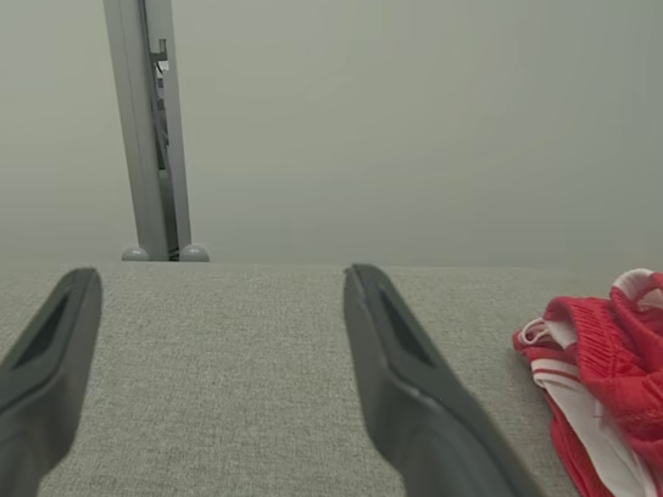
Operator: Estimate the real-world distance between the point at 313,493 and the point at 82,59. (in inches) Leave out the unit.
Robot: 22.6
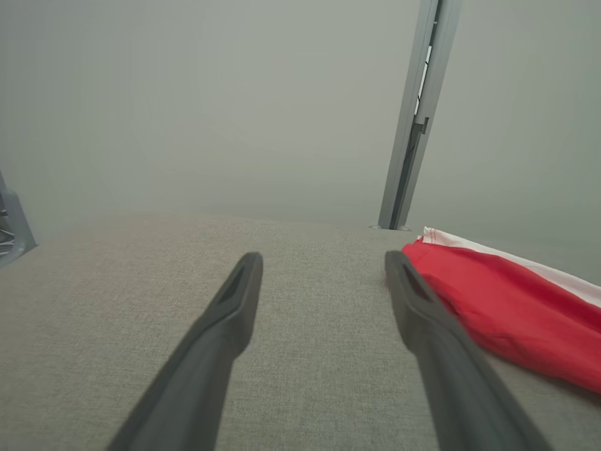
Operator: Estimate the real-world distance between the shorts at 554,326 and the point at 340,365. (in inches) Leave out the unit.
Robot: 7.2
